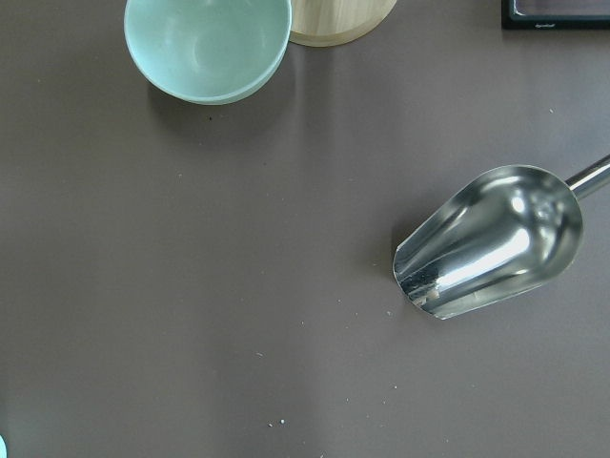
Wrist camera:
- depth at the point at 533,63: 15 inches
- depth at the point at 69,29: 16 inches
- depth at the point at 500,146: 15 inches
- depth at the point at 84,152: 16 inches
